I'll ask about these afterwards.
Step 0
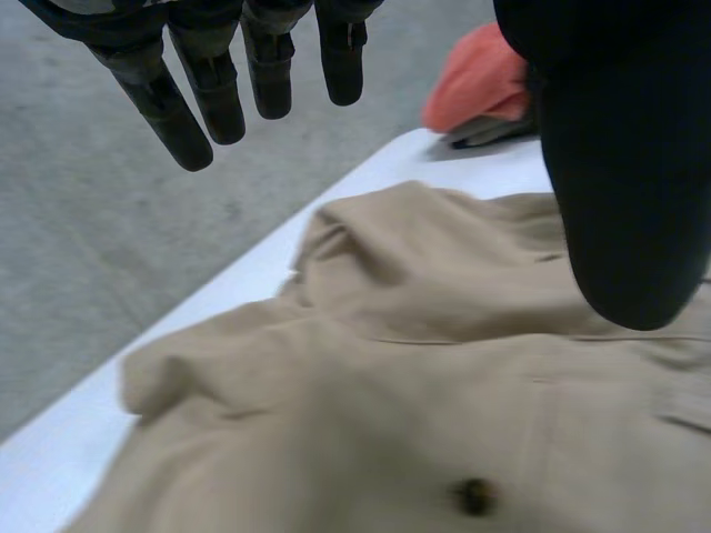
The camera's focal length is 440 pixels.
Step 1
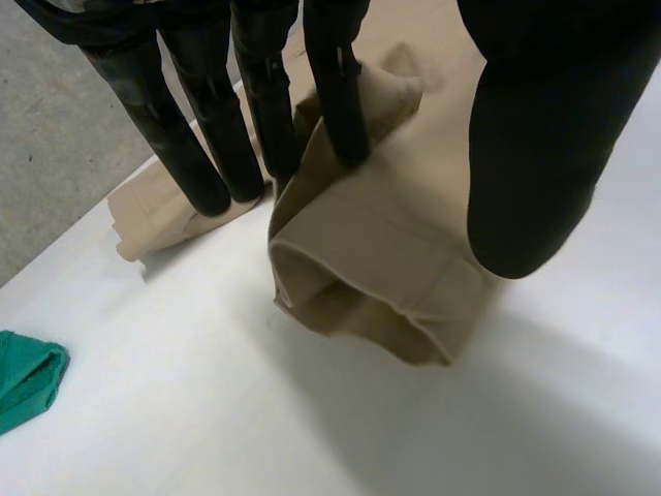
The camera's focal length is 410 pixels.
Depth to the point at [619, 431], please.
approx. 14.7 centimetres
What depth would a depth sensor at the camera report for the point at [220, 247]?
approx. 31.7 centimetres
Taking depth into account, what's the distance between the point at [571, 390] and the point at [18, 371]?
approx. 36.6 centimetres
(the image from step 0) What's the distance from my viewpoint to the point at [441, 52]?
approx. 104.6 centimetres
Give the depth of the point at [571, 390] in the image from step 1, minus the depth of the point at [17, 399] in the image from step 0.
-37.6 centimetres
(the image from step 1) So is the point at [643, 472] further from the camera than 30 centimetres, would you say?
no
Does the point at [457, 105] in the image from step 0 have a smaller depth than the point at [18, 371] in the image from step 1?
no
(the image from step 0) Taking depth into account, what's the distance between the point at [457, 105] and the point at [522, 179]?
approx. 16.7 centimetres
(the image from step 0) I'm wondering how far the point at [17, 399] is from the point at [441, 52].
approx. 105.8 centimetres
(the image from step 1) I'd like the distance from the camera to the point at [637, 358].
approx. 16.1 centimetres
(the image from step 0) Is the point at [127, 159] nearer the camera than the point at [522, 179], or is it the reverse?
the point at [522, 179]
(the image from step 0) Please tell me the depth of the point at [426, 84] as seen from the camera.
approx. 101.8 centimetres
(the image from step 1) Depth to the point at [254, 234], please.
approx. 31.3 centimetres
